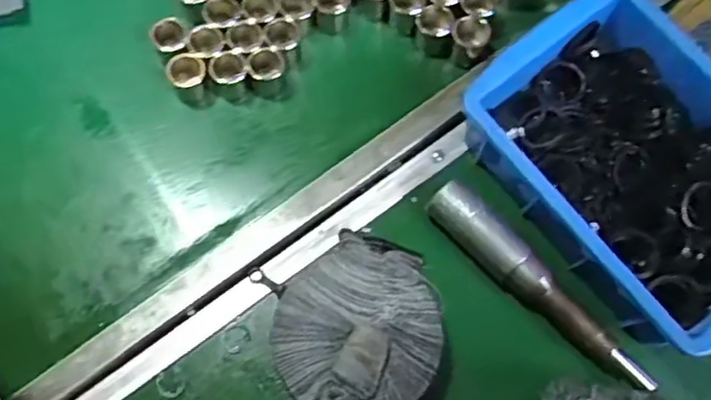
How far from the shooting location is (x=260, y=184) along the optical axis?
17.08 inches

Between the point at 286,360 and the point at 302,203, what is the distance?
0.107 m

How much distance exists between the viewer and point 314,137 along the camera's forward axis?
17.29 inches

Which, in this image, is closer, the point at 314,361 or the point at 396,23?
the point at 314,361

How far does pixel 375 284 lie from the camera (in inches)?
15.54

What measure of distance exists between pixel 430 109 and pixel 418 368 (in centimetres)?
17.1

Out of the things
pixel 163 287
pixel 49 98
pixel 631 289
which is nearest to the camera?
pixel 631 289

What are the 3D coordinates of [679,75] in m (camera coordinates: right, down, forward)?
(0.205, -0.079, 0.426)

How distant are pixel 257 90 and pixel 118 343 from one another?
19.5 centimetres

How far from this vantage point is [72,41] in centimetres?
46.7

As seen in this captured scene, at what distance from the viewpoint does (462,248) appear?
0.422 m

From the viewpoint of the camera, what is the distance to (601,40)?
451mm

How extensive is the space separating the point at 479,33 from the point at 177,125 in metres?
0.216

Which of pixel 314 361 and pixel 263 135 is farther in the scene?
pixel 263 135

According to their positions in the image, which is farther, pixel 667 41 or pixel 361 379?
pixel 667 41

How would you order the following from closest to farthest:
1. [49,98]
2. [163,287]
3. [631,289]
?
1. [631,289]
2. [163,287]
3. [49,98]

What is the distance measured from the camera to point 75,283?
409mm

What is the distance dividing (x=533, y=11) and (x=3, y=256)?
409 millimetres

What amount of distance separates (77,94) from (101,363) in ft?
0.627

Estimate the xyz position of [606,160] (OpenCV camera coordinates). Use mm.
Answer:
(162, -25, 428)

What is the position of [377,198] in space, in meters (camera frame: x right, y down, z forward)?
(0.015, -0.001, 0.461)

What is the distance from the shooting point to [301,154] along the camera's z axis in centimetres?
43.7

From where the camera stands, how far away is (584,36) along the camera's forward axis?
0.438 metres
